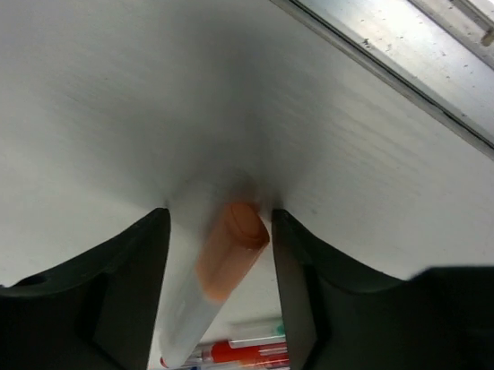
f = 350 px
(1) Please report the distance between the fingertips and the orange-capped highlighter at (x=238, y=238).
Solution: 0.021 meters
